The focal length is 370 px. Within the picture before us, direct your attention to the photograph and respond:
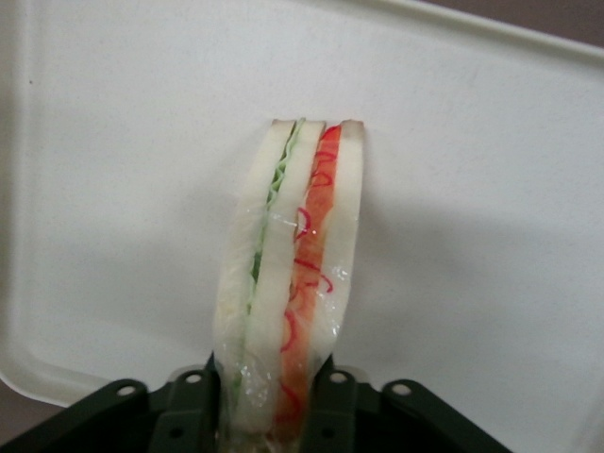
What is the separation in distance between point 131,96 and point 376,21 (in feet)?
0.42

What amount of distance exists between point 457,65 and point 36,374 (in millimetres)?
310

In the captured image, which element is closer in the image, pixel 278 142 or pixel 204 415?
pixel 204 415

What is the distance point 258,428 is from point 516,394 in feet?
0.59

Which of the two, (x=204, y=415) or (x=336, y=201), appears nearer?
(x=204, y=415)

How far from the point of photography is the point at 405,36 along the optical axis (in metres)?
0.17

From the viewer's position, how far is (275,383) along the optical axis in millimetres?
116

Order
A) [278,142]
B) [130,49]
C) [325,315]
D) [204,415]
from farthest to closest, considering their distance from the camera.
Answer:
[130,49]
[278,142]
[325,315]
[204,415]

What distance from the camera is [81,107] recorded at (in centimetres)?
19.4

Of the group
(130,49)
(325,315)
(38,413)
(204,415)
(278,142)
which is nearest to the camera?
(204,415)

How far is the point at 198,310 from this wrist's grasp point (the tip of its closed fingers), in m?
0.08

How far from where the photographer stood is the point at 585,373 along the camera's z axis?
0.696ft

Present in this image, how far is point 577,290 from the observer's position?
0.20m

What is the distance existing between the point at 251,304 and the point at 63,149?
6.11 inches

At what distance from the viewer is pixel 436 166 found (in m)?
0.19

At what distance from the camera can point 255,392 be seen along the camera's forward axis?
116 mm

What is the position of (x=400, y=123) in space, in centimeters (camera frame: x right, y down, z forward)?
(4.8, -5.5, 18.5)

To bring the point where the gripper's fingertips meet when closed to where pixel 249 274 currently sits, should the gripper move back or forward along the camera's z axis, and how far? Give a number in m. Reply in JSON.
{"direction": "back", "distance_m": 0.036}

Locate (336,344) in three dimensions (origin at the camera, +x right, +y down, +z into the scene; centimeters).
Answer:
(1.9, 6.8, 21.8)

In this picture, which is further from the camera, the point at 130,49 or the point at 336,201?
the point at 130,49

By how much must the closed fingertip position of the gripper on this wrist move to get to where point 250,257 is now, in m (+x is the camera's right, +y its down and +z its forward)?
(-0.007, -0.043, -0.034)

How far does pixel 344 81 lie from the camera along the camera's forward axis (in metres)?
0.18

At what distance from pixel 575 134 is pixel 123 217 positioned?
9.55 inches

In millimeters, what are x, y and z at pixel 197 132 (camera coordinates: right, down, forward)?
(-57, -52, 193)

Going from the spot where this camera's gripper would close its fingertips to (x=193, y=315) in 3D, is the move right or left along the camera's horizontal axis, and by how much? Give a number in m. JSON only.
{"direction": "left", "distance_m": 0.055}

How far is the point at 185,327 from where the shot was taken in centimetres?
22.3
